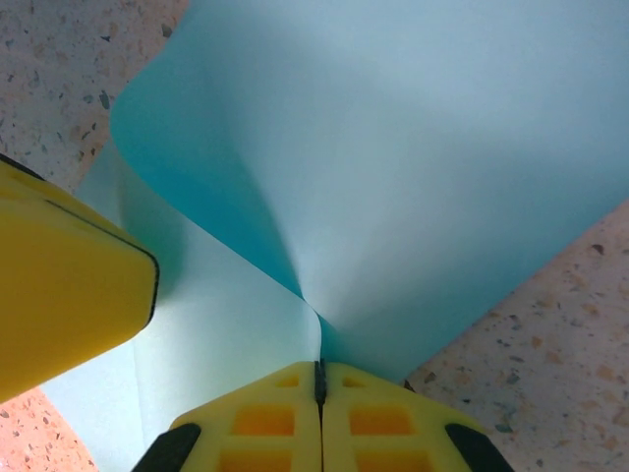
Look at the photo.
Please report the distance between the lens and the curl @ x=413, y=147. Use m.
0.081 m

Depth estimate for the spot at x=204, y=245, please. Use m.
0.100 m

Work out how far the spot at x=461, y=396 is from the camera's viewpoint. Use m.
0.085 m

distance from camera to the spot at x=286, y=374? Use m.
0.082 m

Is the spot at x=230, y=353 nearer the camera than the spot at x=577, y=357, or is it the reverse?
The spot at x=577, y=357

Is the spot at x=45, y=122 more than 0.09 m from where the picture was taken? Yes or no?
Yes

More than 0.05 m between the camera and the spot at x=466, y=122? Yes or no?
Yes

